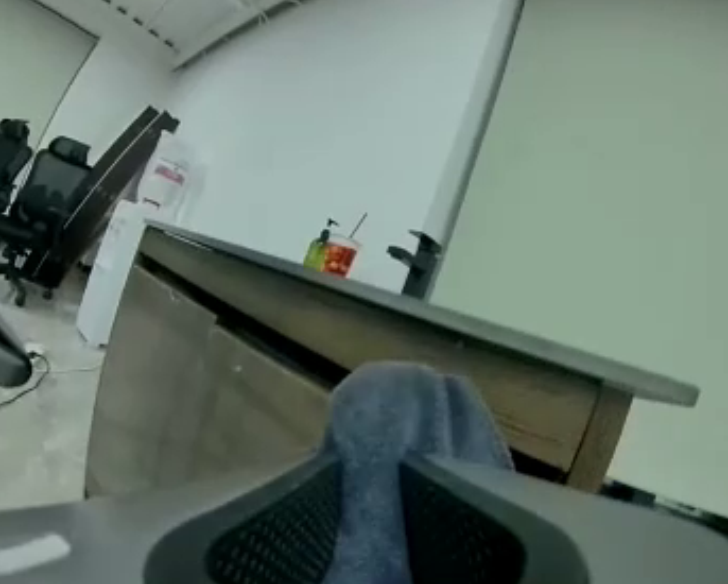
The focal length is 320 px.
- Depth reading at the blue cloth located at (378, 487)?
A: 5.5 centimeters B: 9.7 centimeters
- B
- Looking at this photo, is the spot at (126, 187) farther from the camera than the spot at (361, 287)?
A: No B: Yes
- B
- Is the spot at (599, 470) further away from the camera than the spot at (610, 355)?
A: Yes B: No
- B
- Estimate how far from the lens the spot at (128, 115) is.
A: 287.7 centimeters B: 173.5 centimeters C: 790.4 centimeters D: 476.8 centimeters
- A
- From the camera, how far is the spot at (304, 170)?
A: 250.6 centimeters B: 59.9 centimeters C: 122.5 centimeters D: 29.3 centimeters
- C
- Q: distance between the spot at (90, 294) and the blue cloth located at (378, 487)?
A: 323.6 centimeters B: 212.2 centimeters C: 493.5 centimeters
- B
